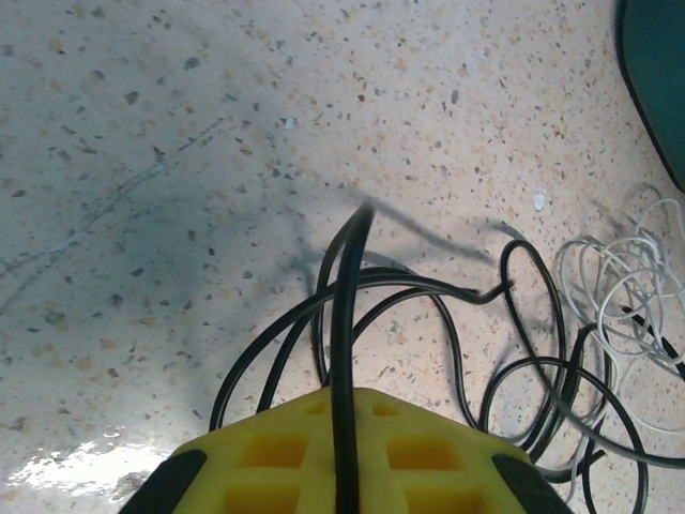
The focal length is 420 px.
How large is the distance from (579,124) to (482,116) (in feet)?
0.205

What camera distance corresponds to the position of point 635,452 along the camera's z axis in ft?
0.704

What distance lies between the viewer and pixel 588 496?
8.44 inches

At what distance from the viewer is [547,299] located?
0.192 m

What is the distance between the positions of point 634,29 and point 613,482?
0.776ft

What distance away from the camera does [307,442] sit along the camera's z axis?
0.067 meters

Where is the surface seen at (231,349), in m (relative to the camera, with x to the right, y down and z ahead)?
(-0.033, 0.028, 0.126)

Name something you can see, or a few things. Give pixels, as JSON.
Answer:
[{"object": "black cable", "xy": [348, 269]}]

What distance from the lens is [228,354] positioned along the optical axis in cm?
12.5

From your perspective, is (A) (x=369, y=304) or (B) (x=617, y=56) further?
(B) (x=617, y=56)

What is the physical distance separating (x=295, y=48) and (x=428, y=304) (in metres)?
0.100

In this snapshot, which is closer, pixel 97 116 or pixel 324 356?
pixel 97 116

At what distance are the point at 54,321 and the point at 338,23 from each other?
0.393 feet

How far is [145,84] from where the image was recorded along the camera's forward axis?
10.9cm

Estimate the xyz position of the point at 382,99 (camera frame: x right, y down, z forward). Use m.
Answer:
(0.014, -0.054, 0.143)

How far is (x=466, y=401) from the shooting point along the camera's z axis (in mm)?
170

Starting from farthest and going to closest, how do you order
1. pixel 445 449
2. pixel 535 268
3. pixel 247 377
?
pixel 535 268 > pixel 247 377 > pixel 445 449

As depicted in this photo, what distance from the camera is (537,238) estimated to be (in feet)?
0.609
